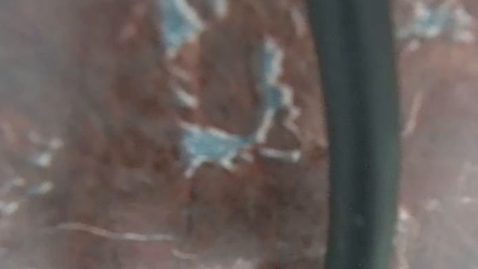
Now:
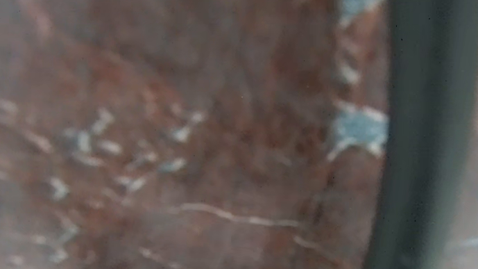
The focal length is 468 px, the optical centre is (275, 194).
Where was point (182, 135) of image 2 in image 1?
[45, 160]
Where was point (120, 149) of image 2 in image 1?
out of view
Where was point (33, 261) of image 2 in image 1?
out of view
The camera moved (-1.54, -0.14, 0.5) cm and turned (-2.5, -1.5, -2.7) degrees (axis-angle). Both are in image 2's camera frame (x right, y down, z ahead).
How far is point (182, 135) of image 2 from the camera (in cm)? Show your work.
Same point in image 1: (45, 160)
Lens distortion: small
Without the rotation = (45, 160) rotated by (2.5, 1.5, 2.7) degrees = (61, 129)
Disparity in x = 61 - 182 = -121 px
Pixels from centre = 61 - 275 = -214 px
Depth = (focal length * move right - pixels from centre * move ahead) / disparity = (468 * (-1.54) - (-214) * 0.5) / (-121) = (-720.72 - (-107)) / (-121) = -613.72 / (-121) = 5.1 cm
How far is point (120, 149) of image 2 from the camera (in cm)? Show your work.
Same point in image 1: out of view, so can't triangulate
Depth by eye ~ 5.1 cm
